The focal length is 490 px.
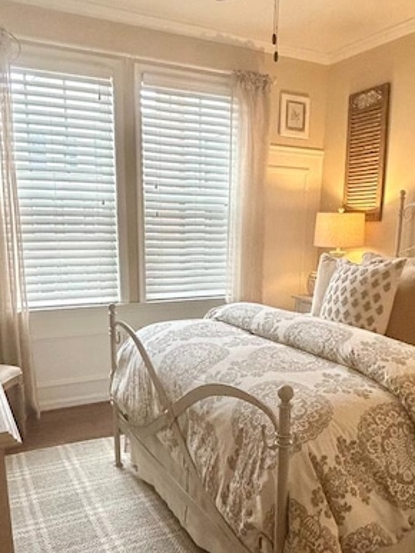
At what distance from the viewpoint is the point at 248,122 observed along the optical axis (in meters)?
3.90

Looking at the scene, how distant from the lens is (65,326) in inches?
139

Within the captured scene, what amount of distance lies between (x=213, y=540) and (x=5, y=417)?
1065 mm

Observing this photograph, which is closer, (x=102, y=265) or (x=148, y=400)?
(x=148, y=400)

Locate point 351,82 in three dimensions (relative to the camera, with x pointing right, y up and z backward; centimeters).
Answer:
(116, 151, -408)

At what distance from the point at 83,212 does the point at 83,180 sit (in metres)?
0.21

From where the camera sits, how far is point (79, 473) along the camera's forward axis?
2534 millimetres

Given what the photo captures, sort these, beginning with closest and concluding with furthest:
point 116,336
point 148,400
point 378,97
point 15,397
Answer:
point 148,400 → point 116,336 → point 15,397 → point 378,97

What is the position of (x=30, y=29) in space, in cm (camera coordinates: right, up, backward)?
(-109, 151, -330)

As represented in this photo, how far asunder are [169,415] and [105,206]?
2.14 m

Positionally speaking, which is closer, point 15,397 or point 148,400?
point 148,400

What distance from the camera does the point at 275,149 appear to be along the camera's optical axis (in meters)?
4.14

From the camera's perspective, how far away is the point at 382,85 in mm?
3761

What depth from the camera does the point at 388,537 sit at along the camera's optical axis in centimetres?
132

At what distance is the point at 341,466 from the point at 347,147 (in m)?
3.30

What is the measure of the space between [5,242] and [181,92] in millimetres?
1676

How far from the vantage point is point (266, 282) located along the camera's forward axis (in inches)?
167

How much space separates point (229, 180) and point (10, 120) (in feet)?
5.27

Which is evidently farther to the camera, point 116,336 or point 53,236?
point 53,236

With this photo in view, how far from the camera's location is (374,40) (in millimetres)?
3798

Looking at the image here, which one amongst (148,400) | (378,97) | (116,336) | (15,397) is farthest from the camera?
(378,97)

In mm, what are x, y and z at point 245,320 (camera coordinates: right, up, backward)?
(193, -238, -2412)

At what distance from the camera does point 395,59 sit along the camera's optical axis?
3672 millimetres
